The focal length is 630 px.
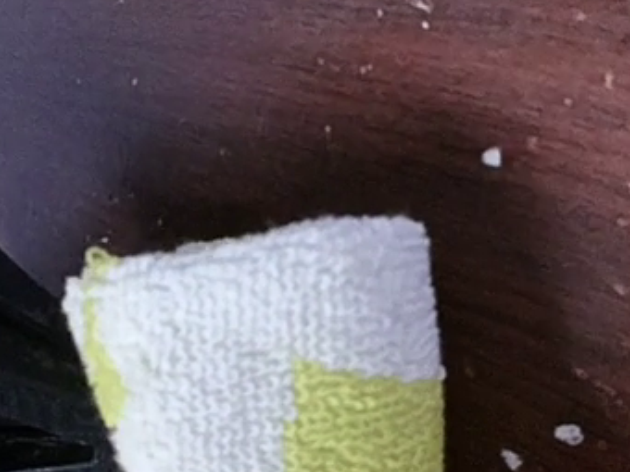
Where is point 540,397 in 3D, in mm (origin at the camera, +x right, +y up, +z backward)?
(33, -23, -85)

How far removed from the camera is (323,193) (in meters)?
0.106

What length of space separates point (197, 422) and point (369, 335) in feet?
0.077

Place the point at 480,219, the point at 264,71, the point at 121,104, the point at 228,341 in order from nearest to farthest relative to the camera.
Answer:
the point at 228,341, the point at 480,219, the point at 264,71, the point at 121,104

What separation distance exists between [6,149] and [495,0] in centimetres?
14.1

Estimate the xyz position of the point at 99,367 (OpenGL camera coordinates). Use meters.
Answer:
(-0.029, -0.017, -0.079)

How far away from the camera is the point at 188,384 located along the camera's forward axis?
72 mm

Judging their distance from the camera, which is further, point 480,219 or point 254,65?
point 254,65

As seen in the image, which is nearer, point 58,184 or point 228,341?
point 228,341

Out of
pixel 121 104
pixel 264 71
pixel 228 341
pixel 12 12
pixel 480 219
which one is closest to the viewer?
pixel 228 341

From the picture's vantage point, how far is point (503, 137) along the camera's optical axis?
0.289ft

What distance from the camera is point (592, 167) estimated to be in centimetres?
8.1

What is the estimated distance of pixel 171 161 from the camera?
4.98 inches

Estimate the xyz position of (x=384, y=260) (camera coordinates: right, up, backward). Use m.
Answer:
(0.008, -0.003, -0.070)

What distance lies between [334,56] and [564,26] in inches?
1.53

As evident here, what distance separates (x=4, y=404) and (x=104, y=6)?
9.8 centimetres

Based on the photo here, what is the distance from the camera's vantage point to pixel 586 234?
3.21 inches

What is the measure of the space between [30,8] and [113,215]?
75 millimetres

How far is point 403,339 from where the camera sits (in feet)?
0.232

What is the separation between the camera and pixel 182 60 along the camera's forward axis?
0.410 ft

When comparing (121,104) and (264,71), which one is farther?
(121,104)

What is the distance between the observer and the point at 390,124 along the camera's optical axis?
9.9 centimetres

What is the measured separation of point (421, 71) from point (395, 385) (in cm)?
5.0
